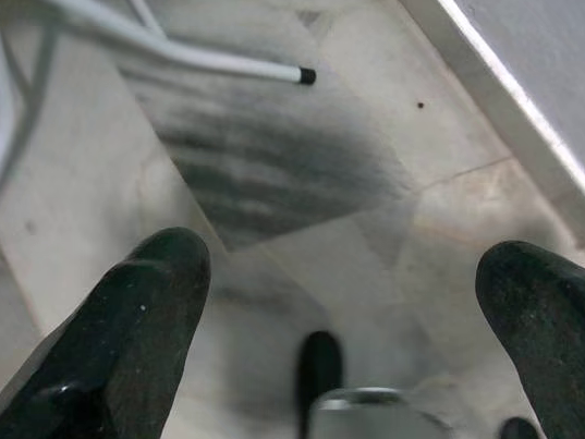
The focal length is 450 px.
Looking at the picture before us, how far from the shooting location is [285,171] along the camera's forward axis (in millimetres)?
723

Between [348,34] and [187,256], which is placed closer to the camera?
[187,256]

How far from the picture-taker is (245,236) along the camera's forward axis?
27.54 inches

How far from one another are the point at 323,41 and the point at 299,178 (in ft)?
0.860

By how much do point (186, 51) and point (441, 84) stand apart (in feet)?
1.399

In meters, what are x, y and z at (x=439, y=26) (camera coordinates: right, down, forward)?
(0.251, -0.329, 0.742)

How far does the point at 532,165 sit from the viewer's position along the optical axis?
0.700 metres

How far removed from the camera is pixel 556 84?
0.602m

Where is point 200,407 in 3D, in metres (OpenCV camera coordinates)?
(-0.131, 0.271, 0.646)

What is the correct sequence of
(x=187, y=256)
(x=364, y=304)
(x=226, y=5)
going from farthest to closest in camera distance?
(x=226, y=5) → (x=364, y=304) → (x=187, y=256)

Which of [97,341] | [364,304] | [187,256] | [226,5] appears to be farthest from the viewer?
[226,5]

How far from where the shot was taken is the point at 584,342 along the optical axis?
0.065m

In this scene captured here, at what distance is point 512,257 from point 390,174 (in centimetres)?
64.9

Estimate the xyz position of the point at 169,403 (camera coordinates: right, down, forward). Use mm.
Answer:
(-22, 33, 82)

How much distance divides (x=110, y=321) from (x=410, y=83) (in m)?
0.775

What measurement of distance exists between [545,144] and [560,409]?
69.1cm

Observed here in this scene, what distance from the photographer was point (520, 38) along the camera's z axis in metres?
0.618

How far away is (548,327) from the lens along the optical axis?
0.242 feet

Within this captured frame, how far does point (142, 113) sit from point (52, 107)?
151 mm

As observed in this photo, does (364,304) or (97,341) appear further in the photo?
(364,304)

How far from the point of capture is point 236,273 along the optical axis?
687 mm

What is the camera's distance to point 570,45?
54.9 cm

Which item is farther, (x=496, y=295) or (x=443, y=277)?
(x=443, y=277)
